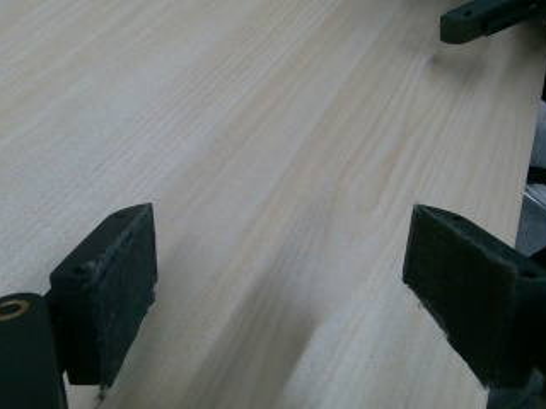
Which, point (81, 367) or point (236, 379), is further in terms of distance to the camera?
point (236, 379)

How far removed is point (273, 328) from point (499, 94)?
0.210 metres

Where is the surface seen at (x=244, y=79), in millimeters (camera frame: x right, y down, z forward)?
(-13, -56, 165)

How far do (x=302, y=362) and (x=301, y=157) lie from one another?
0.079 meters

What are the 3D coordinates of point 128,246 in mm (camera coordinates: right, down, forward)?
(-30, 9, 76)

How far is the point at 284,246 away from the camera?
132 millimetres

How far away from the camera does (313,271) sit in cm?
13.2

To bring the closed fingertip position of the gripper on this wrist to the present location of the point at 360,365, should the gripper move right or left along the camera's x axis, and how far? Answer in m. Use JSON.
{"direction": "right", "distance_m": 0.026}

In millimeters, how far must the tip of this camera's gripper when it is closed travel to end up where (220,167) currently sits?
40

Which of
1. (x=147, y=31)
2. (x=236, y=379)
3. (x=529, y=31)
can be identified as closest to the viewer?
(x=236, y=379)

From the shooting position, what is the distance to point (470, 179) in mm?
188

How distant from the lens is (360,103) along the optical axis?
0.185 meters

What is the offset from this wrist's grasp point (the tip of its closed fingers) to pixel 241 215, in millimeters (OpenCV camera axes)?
(-14, -3, 20)

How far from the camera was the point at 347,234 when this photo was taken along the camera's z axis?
144mm

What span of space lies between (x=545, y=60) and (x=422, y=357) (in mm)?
257

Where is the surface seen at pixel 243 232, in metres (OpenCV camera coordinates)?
(-0.011, 0.010, 0.130)

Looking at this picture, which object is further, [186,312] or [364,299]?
[364,299]

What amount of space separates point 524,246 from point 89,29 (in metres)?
1.369

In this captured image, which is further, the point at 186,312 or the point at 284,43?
the point at 284,43

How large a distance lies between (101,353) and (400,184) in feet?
0.459

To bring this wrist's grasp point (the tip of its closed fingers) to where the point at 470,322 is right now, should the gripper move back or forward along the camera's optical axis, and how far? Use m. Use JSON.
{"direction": "back", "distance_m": 0.035}

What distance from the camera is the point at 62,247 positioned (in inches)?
4.21

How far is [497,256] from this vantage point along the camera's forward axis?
72 millimetres

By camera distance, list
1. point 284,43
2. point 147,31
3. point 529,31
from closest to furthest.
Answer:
point 147,31
point 284,43
point 529,31

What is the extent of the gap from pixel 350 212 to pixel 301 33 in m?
0.105

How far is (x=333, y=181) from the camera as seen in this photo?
0.508 feet

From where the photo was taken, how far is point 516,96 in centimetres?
24.2
